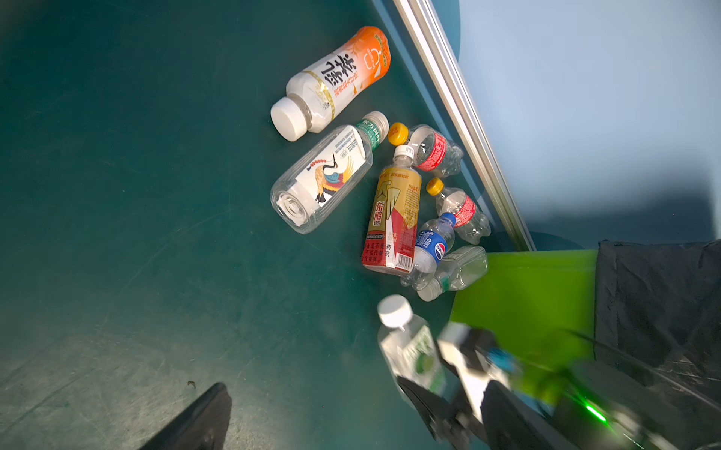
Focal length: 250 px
camera-to-spot at pixel <180, 75> distance (meters) ... 0.243
sensor-to-spot at pixel <317, 314> distance (meters) ... 0.340
the spot at pixel <555, 333> camera distance (meters) ... 0.385
the spot at pixel <242, 368> range from camera (meters) ... 0.282
measured distance the spot at pixel <653, 251> to the spot at pixel <563, 344> (meters) ... 0.171
the spot at pixel <563, 344> depth value (meters) ... 0.374
the spot at pixel <653, 251> depth (from camera) (meters) ... 0.354
range the spot at pixel <317, 314> to the spot at pixel <535, 282> (meters) ... 0.377
